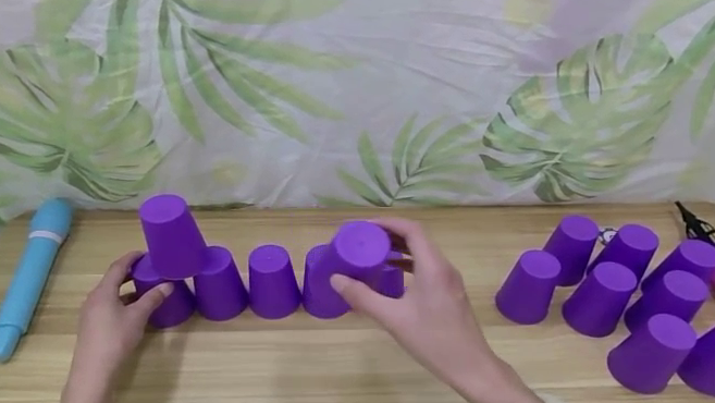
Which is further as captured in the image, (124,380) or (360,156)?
(360,156)

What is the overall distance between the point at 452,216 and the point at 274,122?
11.35 inches

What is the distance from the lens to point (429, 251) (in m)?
0.38

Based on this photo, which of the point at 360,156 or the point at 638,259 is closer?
the point at 638,259

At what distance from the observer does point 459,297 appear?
37.5 centimetres

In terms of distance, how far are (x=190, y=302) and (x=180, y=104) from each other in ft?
0.82

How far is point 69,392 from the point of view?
430 mm

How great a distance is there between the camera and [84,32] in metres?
0.52

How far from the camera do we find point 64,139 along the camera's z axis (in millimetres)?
623

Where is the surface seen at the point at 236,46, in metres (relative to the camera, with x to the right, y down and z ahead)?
(-0.130, -0.186, 0.572)

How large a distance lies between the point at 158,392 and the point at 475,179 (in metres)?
0.48

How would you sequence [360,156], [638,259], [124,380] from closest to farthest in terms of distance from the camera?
1. [124,380]
2. [638,259]
3. [360,156]

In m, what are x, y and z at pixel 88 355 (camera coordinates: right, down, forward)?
(-0.232, 0.147, 0.450)

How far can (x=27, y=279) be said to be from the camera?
59.8 cm

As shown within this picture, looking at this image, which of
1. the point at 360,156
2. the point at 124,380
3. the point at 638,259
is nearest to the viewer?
the point at 124,380

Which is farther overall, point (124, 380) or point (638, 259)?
point (638, 259)

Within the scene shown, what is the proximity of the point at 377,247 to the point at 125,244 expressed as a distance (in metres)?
0.42

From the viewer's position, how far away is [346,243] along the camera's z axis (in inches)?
15.58

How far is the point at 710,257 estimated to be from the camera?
58.3 centimetres

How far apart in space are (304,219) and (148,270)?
24.3 centimetres

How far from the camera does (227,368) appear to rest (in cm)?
55.3

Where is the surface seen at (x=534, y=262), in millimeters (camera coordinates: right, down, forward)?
(188, 72, 563)

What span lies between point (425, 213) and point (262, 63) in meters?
0.32
